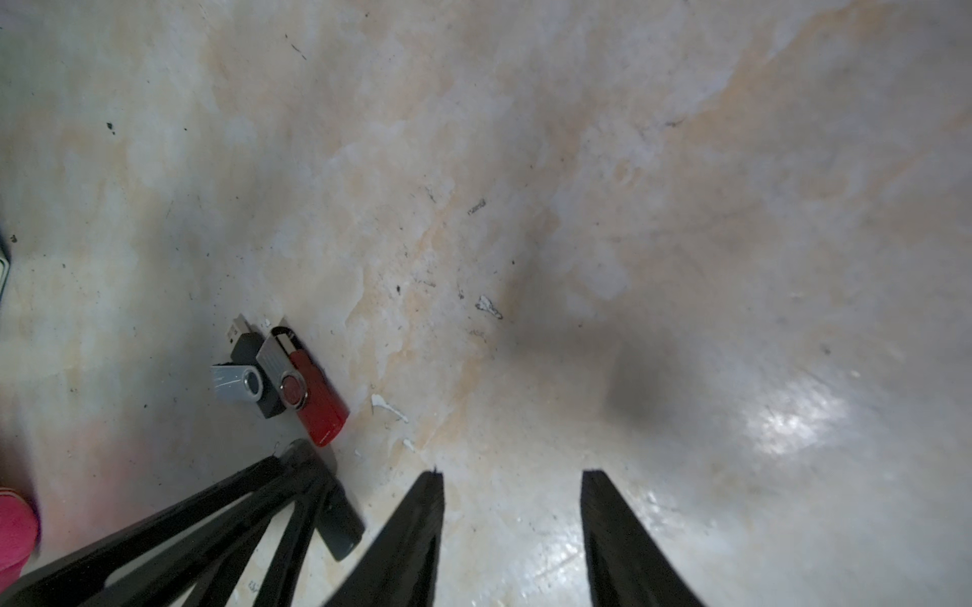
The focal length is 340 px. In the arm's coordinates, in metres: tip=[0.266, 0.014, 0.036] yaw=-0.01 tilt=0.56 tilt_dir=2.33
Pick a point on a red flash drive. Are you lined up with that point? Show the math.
Red flash drive: at (322, 414)
Going straight down, the gripper lands at: (530, 443)
Offset right in the picture ≈ -0.094 m
Offset up in the picture ≈ -0.003 m
Picture right, in the arm's axes = (cos(yaw), sin(yaw)) = (cos(-0.01), sin(-0.01)) = (1.000, -0.010)
Picture up, in the arm's axes = (-sin(yaw), cos(yaw)) = (0.010, 1.000)
Move = offset right × picture right + offset up × picture up = -0.094 × (1.000, -0.010) + (-0.003) × (0.010, 1.000) = (-0.094, -0.002) m
New position = tip + move = (0.266, 0.014) + (-0.094, -0.002) = (0.172, 0.012) m
Length of the move = √((-0.094)² + (-0.002)²) = 0.094 m
Lined up (within 0.02 m)? 0.094 ≥ 0.02, so no
